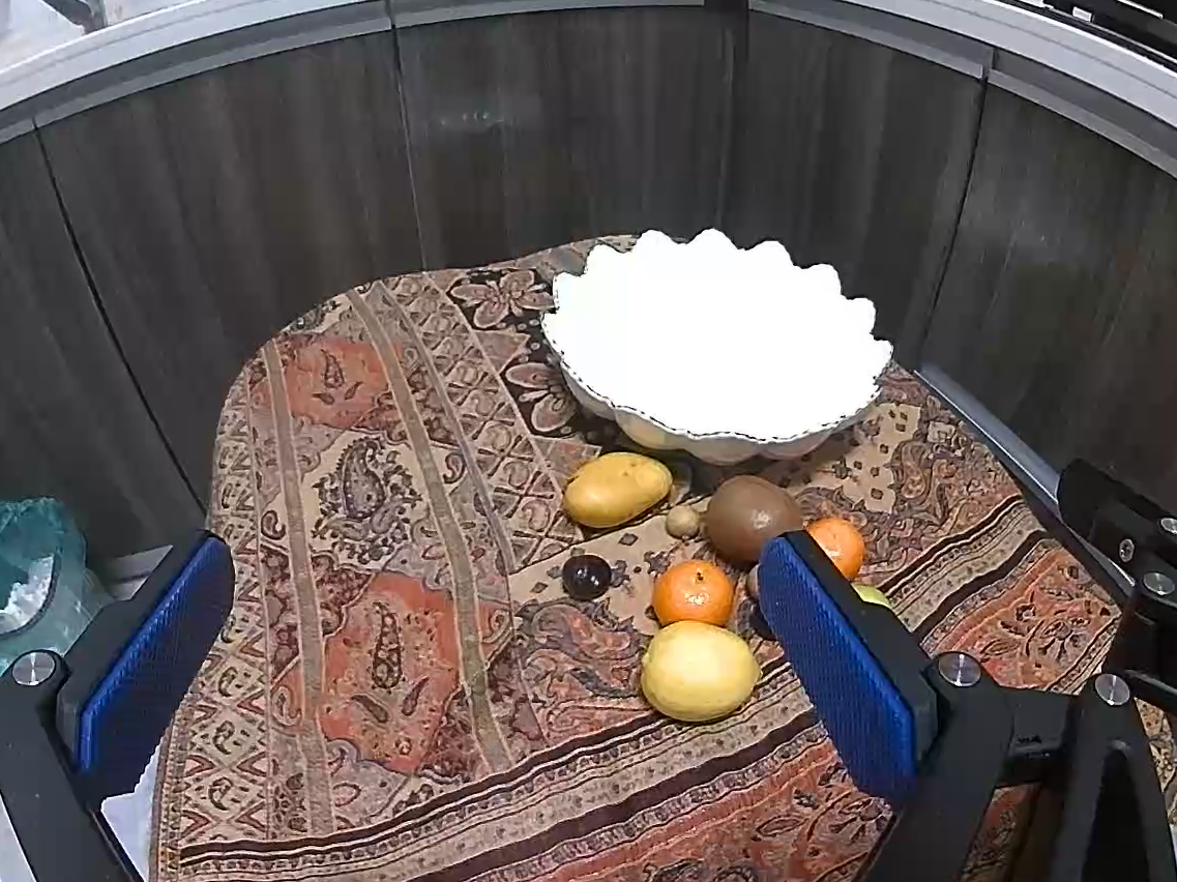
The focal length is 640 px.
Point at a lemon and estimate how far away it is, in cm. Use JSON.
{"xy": [698, 671], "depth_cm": 28.2}
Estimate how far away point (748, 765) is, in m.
0.267
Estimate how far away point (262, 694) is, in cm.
31.9
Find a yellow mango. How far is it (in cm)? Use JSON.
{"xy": [618, 490], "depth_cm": 40.2}
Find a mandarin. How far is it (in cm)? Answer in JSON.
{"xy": [693, 593], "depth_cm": 32.9}
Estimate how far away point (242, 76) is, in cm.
57.1
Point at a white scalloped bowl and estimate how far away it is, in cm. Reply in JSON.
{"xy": [716, 355], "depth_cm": 54.1}
